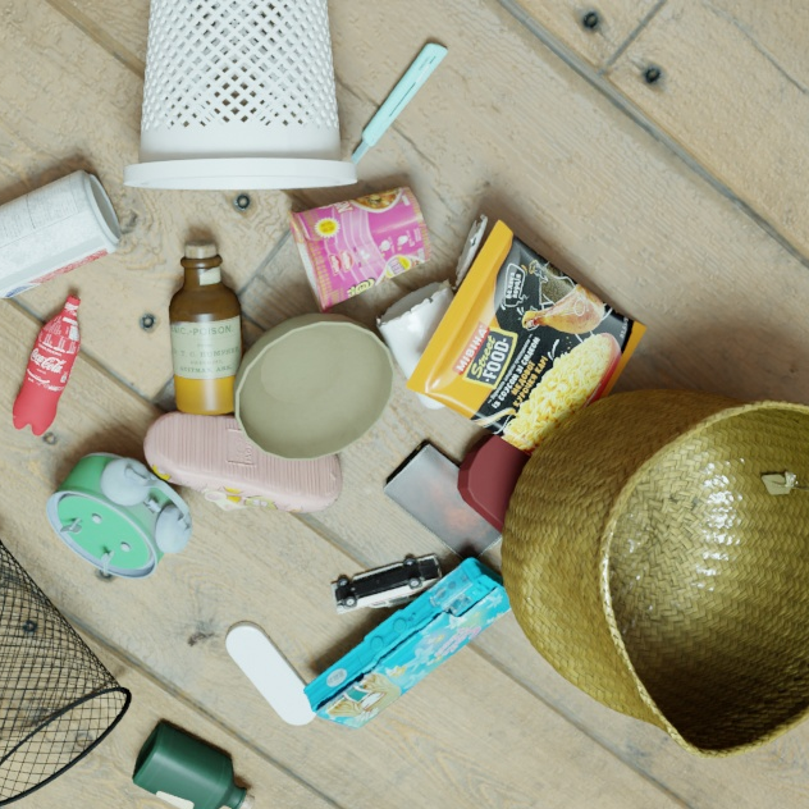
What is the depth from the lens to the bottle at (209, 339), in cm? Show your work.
Edge pixels: (205, 242), (205, 415)
True span across the view: about 16.2 cm
Span in pixels = 415 - 242 = 173 px
Focal length: about 1170 px
Distance from the camera = focal length * true span / span in pixels = 1170 * 16.2 / 173 = 109.6 cm
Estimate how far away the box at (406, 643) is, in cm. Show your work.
Edge pixels: (318, 716), (497, 576)
True span across the view: about 23.0 cm
Span in pixels = sqrt((497 - 318)^2 + (716 - 576)^2) = 227 px
Distance from the camera = focal length * true span / span in pixels = 1170 * 23.0 / 227 = 118.5 cm
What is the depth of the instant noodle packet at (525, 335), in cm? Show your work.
Edge pixels: (454, 293), (615, 382)
True span across the view: about 16.7 cm
Span in pixels = sqrt((615 - 454)^2 + (382 - 293)^2) = 184 px
Distance from the camera = focal length * true span / span in pixels = 1170 * 16.7 / 184 = 106.2 cm
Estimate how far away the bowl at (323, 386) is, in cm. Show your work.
Edge pixels: (235, 386), (393, 386)
True span across the view: about 14.5 cm
Span in pixels = 393 - 235 = 158 px
Distance from the camera = focal length * true span / span in pixels = 1170 * 14.5 / 158 = 107.4 cm
